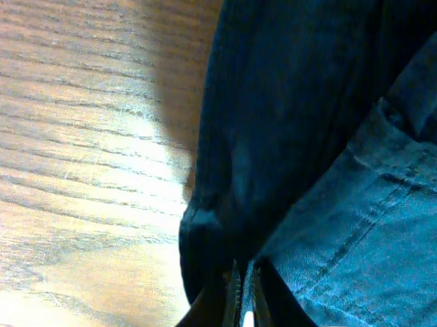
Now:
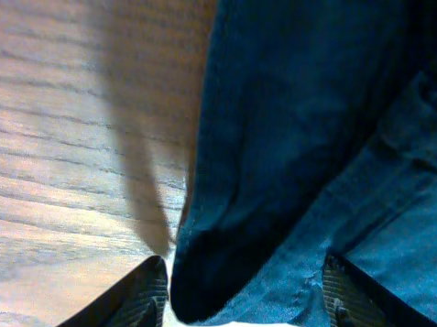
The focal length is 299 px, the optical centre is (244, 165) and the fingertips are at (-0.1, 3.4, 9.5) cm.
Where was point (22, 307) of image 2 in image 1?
[63, 287]
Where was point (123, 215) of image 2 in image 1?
[150, 210]
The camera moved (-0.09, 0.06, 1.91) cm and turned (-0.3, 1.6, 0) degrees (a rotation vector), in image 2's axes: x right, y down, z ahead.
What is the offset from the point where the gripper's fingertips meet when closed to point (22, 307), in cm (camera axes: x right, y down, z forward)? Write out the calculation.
In image 1: (63, 287)
Lens distortion: small
Corrected for the turn = (63, 287) rotated by (0.3, -1.6, 0) degrees = (52, 287)
Parallax in x = 52 - 22 = 30 px
Pixels from centre = 52 - 244 = -192 px
Depth = (focal length * move right - pixels from centre * move ahead) / parallax = (299 * (-0.09) - (-192) * 1.91) / 30 = (-26.91 - (-366.72)) / 30 = 339.81 / 30 = 11.3 cm
Right of the camera ≈ -8.5 cm
Down from the camera ≈ 5.5 cm
Offset = (right, down, depth) - fingertips = (-8.5, 5.5, 11.3) - (-0.1, 3.4, 9.5) = (-8.4, 2.1, 1.8) cm
Between the fingers? no
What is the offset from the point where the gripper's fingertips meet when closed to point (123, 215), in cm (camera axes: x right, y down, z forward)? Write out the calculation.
In image 1: (150, 210)
Lens distortion: small
Corrected for the turn = (150, 210) rotated by (0.3, -1.6, 0) degrees = (141, 209)
Parallax in x = 141 - 123 = 18 px
Pixels from centre = 141 - 244 = -103 px
Depth = (focal length * move right - pixels from centre * move ahead) / parallax = (299 * (-0.09) - (-103) * 1.91) / 18 = (-26.91 - (-196.73)) / 18 = 169.82 / 18 = 9.4 cm
Right of the camera = (x - centre x) * depth / focal length = (123 - 244) * 9.4 / 299 = -3.8 cm
Down from the camera = (y - centre y) * depth / focal length = (215 - 165) * 9.4 / 299 = 1.6 cm
Offset = (right, down, depth) - fingertips = (-3.8, 1.6, 9.4) - (-0.1, 3.4, 9.5) = (-3.7, -1.8, -0.1) cm
Between the fingers? maybe
